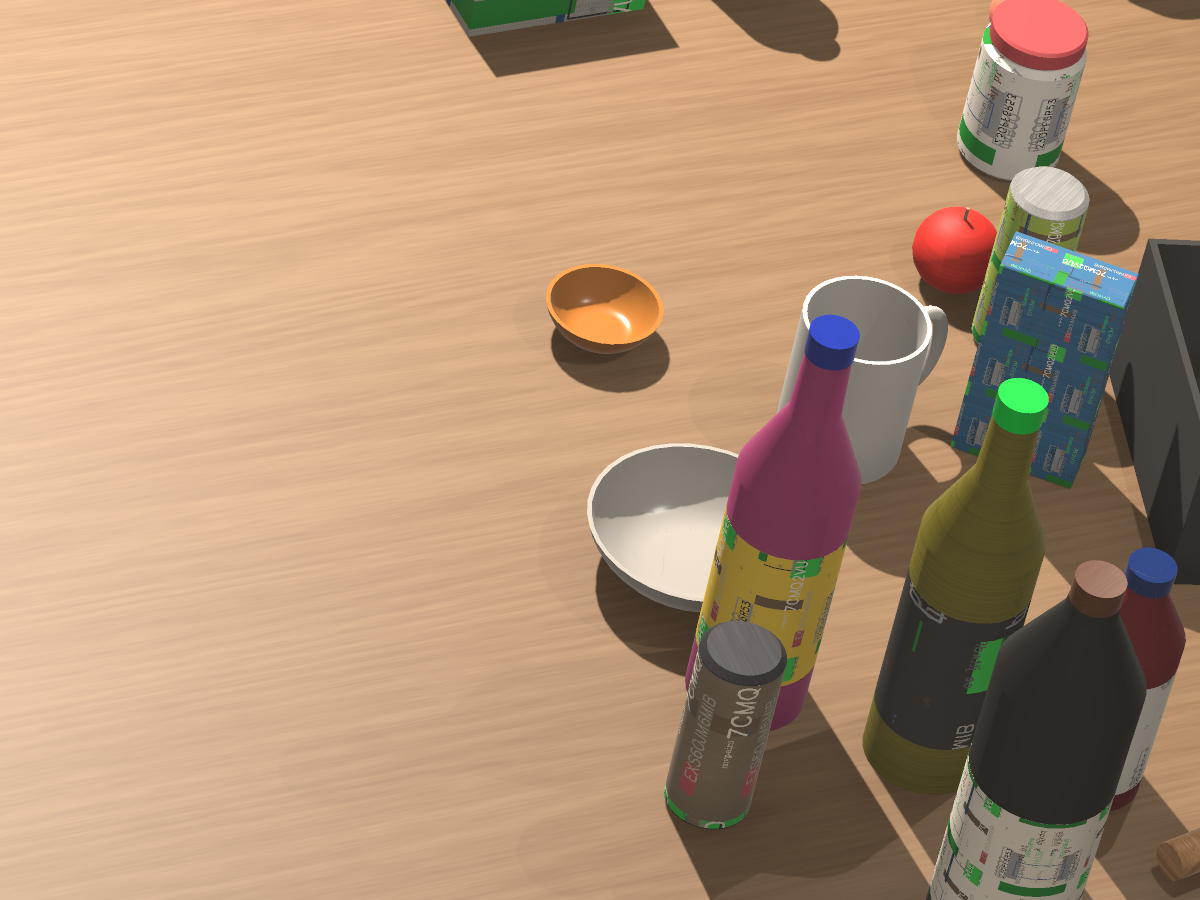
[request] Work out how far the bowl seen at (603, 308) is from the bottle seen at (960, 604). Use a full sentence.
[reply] The 3D distance between the bowl seen at (603, 308) and the bottle seen at (960, 604) comes to 0.48 meters.
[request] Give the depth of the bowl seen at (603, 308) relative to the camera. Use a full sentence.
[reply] The depth at the bowl seen at (603, 308) is 3.72 meters.
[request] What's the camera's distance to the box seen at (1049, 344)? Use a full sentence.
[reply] Looking through the camera, the box seen at (1049, 344) is about 3.60 meters away.
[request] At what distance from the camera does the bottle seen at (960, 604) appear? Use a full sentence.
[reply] From the lens, the bottle seen at (960, 604) is about 3.34 meters away.
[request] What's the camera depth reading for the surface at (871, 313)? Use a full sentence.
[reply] The picture puts the surface at (871, 313) at a depth of 3.64 meters.
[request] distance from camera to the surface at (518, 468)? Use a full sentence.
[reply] From where the picture was taken, the surface at (518, 468) is about 3.60 meters away.
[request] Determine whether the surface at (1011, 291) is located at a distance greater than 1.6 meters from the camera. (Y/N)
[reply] Y
